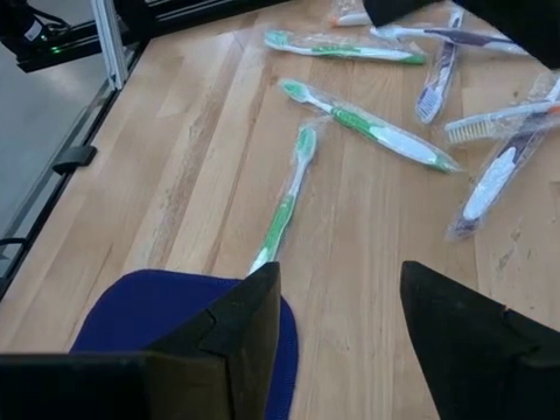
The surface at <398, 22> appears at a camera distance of 14.6 in.
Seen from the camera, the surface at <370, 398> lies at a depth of 8.0 in.
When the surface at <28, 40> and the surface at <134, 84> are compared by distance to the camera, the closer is the surface at <134, 84>.
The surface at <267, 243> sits 11.1 in from the camera.
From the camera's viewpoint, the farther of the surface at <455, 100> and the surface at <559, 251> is the surface at <455, 100>.
